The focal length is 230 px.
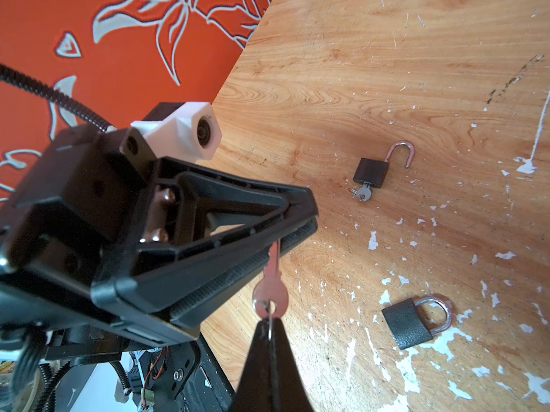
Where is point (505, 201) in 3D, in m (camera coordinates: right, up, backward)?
(0.201, 0.004, -0.205)

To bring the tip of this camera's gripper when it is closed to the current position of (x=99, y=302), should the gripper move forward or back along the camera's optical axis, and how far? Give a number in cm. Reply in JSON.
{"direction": "back", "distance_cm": 1.8}

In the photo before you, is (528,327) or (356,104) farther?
(356,104)

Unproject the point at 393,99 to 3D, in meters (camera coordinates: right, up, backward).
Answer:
(0.153, 0.129, -0.297)

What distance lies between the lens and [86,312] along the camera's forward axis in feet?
0.281

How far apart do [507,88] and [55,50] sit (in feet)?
2.179

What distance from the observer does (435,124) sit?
0.258 metres

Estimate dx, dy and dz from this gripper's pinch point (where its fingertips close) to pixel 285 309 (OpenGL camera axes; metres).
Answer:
(0.007, 0.008, 0.000)

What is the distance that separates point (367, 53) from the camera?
1.134ft

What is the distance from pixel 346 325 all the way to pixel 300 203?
0.613 ft

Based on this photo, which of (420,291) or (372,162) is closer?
(420,291)

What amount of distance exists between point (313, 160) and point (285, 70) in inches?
8.57

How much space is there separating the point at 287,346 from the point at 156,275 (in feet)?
0.164

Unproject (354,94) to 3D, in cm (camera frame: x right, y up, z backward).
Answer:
(11.6, 15.2, -33.3)

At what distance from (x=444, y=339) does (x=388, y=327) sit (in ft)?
0.138

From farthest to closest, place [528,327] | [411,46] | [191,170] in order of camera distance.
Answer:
[411,46], [528,327], [191,170]

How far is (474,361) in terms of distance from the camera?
185 mm

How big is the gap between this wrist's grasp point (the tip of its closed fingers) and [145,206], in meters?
0.071

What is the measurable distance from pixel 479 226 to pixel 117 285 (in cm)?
26.9

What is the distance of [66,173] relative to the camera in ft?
0.261

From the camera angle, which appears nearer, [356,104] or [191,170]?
[191,170]

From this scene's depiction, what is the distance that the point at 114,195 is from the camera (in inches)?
3.73

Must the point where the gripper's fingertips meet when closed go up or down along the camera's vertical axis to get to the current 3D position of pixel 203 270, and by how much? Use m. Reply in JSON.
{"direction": "up", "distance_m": 0.025}

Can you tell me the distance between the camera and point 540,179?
19.8 centimetres

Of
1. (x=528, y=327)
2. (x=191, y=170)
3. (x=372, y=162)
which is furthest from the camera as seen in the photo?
(x=372, y=162)

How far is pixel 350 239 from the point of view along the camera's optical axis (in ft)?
0.881

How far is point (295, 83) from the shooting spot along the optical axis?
0.415 m
